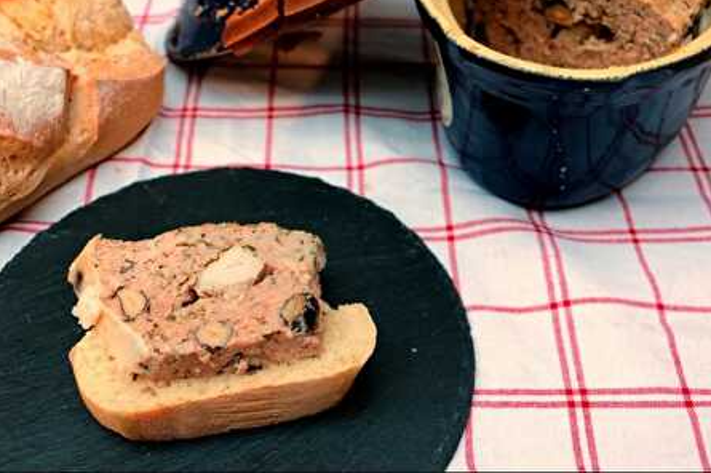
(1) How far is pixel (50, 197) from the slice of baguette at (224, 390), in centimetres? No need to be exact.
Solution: roughly 17 centimetres
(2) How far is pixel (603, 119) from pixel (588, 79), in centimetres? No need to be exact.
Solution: roughly 3 centimetres
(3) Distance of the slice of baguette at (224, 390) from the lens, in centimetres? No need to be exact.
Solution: roughly 52 centimetres
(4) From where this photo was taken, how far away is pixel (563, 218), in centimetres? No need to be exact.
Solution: roughly 64 centimetres
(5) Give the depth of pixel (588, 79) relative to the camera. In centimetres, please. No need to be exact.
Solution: roughly 55 centimetres
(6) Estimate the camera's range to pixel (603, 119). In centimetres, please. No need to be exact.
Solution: roughly 58 centimetres
